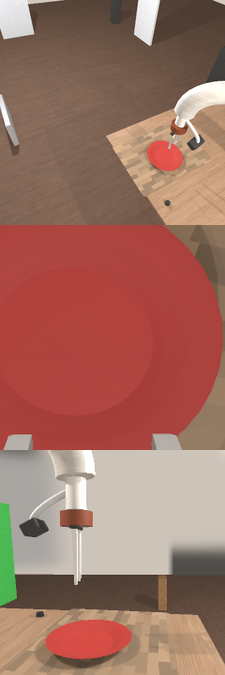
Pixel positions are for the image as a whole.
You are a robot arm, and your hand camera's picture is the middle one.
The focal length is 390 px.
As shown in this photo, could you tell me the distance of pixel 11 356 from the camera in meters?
0.240

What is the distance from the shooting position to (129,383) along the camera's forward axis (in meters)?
0.250

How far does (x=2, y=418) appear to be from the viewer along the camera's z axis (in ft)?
0.816

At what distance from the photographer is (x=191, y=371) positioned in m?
0.238

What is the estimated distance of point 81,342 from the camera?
23.8 cm

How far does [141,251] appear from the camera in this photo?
0.693ft

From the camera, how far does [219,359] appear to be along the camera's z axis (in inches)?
9.12

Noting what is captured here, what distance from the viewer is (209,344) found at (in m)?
0.229
